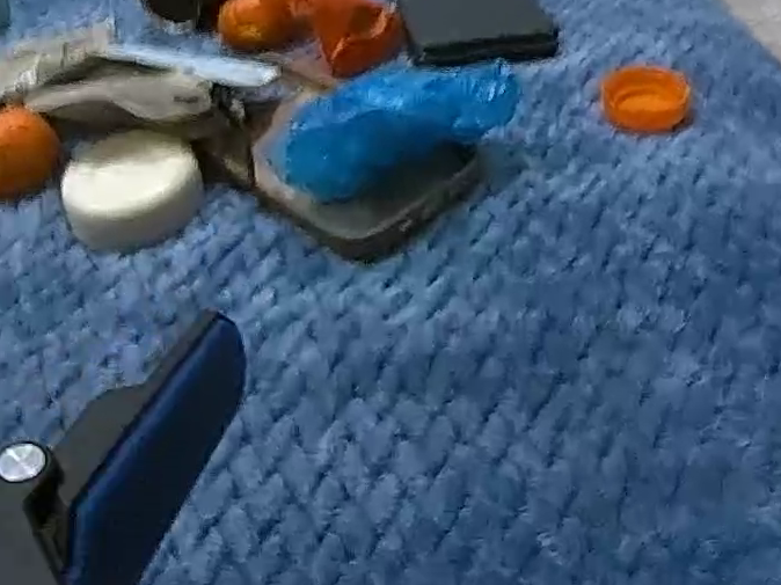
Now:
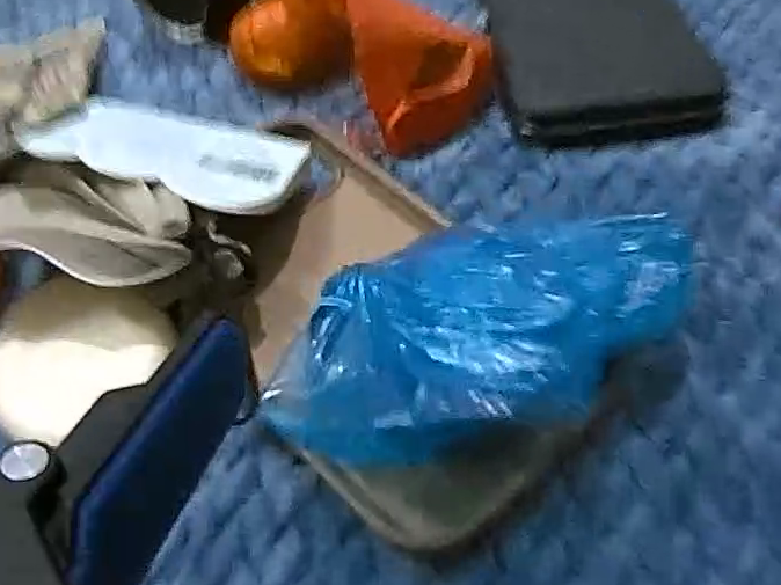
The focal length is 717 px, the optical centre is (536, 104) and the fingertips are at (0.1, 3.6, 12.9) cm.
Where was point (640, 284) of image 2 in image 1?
[485, 91]
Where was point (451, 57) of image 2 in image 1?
[372, 14]
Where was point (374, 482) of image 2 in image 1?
[327, 213]
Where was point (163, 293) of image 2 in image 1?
[191, 130]
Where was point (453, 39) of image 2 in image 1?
[374, 4]
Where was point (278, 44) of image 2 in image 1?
[254, 18]
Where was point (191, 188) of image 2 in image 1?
[210, 75]
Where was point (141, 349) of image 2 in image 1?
[174, 160]
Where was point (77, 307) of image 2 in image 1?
[129, 146]
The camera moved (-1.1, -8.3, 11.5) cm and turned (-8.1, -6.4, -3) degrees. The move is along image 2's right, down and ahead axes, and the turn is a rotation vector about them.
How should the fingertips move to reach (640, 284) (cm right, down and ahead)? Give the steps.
Match in image 1: (485, 91)
Lens distortion: small
Without the rotation = (485, 91) rotated by (8.1, 6.4, 3) degrees = (569, -12)
Shift in y = -12 - 284 = -296 px
Pixels from centre = -12 - 104 = -116 px
Depth = (focal length * move down - pixels from centre * move ahead) / shift = (717 * (-8.3) - (-116) * 11.5) / (-296) = (-5951.1 - (-1334)) / (-296) = -4617.1 / (-296) = 15.6 cm
Right of the camera = (x - centre x) * depth / focal length = (640 - 536) * 15.6 / 717 = 2.3 cm
Down from the camera = (y - centre y) * depth / focal length = (284 - 104) * 15.6 / 717 = 3.9 cm
Offset = (right, down, depth) - fingertips = (2.3, 3.9, 15.6) - (0.1, 3.6, 12.9) = (2.2, 0.3, 2.7) cm
Between the fingers? no
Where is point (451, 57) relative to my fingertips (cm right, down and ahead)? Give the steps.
Match in image 1: (372, 14)
Lens distortion: small
Without the rotation = (372, 14) rotated by (8.1, 6.4, 3) degrees = (459, -95)
Shift in y = -95 - 57 = -152 px
Pixels from centre = -95 - 104 = -199 px
Depth = (focal length * move down - pixels from centre * move ahead) / shift = (717 * (-8.3) - (-199) * 11.5) / (-152) = (-5951.1 - (-2288.5)) / (-152) = -3662.6 / (-152) = 24.1 cm
Right of the camera = (x - centre x) * depth / focal length = (451 - 536) * 24.1 / 717 = -2.9 cm
Down from the camera = (y - centre y) * depth / focal length = (57 - 104) * 24.1 / 717 = -1.6 cm
Offset = (right, down, depth) - fingertips = (-2.9, -1.6, 24.1) - (0.1, 3.6, 12.9) = (-3.0, -5.2, 11.2) cm
Between the fingers? no
